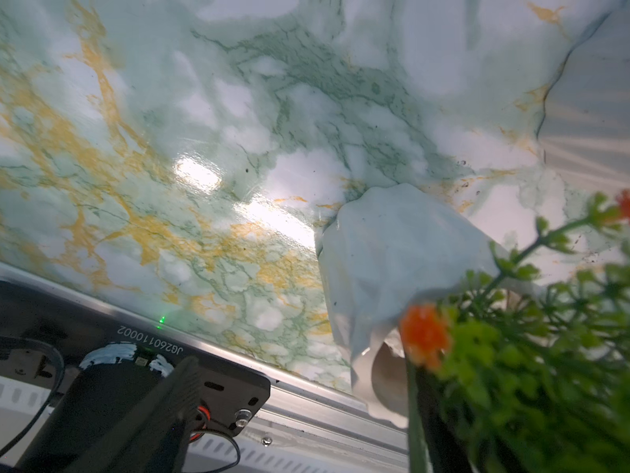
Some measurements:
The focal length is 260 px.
Q1. Camera distance of point (319, 277)? Reply in plain English.
A1. Looks like 18 centimeters.

Q2. Could you estimate how far point (99, 30) is from the camera? Reply in plain English.
A2. Approximately 11 centimeters.

Q3. How far is point (98, 296) from where the picture was taken? Reply in plain English.
A3. Estimated at 17 centimeters.

Q4. At what distance from the camera does point (24, 311) appear? Reply in plain English.
A4. Point (24, 311) sits about 16 centimeters away.

